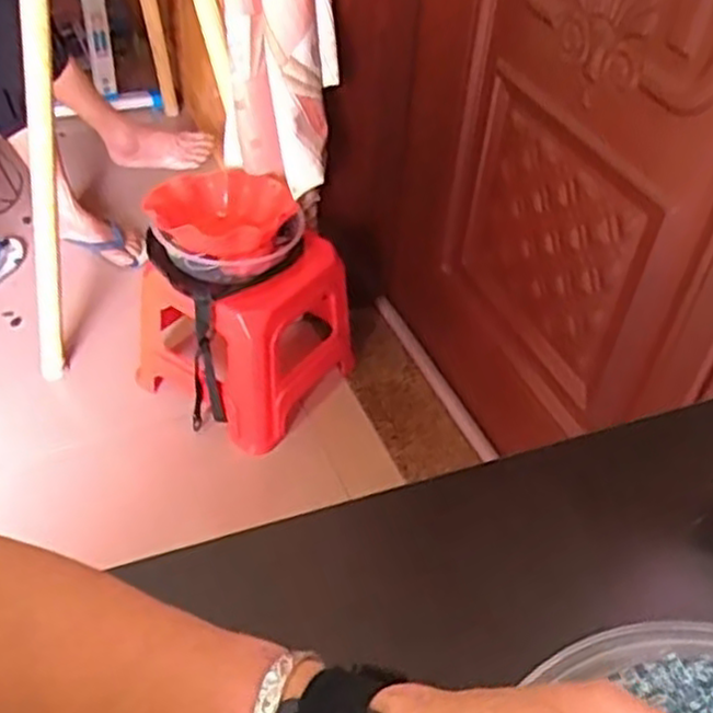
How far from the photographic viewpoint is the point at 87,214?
183.4 cm

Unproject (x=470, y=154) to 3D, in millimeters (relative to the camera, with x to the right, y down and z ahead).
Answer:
(184, -326, 1275)

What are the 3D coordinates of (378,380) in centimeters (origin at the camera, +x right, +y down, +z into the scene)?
(4.3, 4.5, 151.4)

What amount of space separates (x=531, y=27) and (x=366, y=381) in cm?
74.0

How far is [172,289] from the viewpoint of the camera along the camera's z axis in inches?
51.58

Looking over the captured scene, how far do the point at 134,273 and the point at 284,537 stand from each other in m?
1.395

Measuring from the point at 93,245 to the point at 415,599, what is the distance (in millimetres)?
1511

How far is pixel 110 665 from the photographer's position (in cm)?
27.5

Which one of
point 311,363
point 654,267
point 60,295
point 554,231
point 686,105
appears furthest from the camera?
point 60,295

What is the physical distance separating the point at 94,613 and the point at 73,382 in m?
1.301

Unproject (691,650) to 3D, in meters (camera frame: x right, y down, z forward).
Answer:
(0.148, 0.129, 0.349)

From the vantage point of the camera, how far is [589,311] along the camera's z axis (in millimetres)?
1049

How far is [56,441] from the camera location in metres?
1.461

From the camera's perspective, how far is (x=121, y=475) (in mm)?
1440

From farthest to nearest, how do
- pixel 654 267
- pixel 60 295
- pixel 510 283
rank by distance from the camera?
pixel 60 295 → pixel 510 283 → pixel 654 267

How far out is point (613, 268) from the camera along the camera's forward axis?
0.989 metres

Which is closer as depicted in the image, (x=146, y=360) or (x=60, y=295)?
(x=146, y=360)

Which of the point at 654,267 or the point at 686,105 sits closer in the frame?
the point at 686,105

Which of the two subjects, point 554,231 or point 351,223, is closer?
point 554,231

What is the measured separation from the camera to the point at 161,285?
1.334m

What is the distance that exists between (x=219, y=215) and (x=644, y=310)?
73.5 centimetres

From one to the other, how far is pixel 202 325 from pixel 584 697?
1110 millimetres

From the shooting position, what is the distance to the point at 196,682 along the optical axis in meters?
0.271
